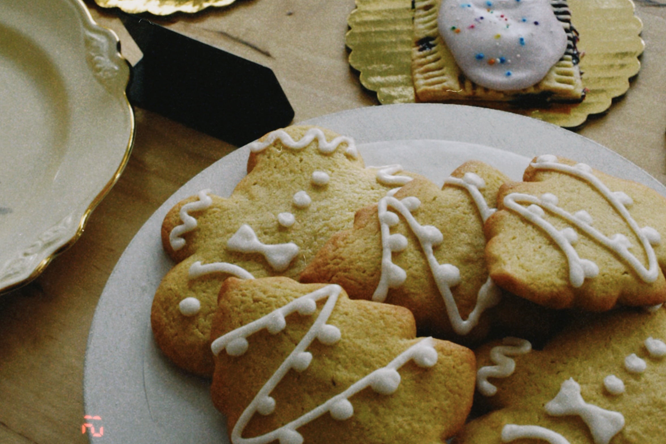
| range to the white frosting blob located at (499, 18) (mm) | 571 |
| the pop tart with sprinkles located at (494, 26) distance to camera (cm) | 56.7 |
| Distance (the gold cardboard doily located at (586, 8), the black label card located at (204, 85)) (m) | 0.211 |
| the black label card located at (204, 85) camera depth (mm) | 542 |
